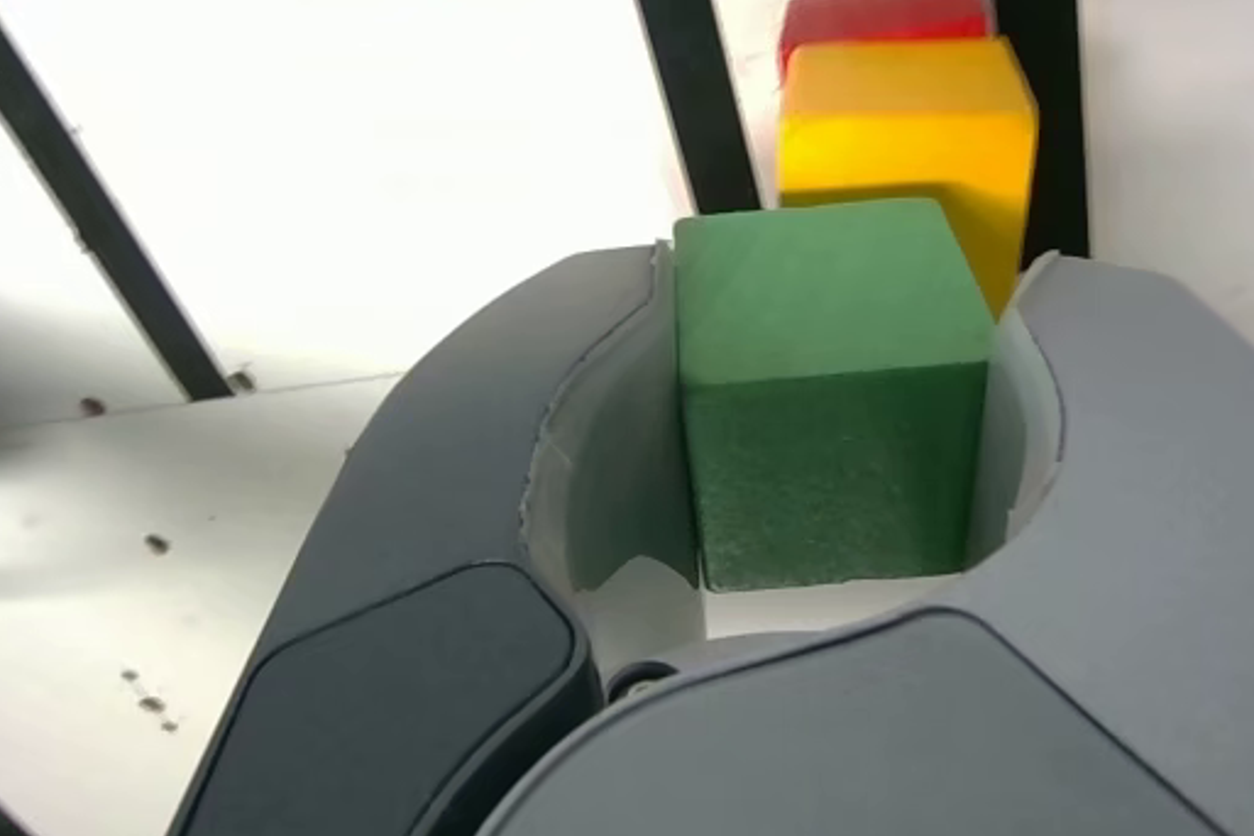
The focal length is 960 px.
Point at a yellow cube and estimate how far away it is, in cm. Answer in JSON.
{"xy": [927, 118], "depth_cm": 14.7}
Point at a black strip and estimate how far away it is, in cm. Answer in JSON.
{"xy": [179, 343], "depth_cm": 30.8}
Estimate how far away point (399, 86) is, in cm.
24.6
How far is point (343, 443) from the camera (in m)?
0.322
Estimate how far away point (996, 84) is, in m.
0.156
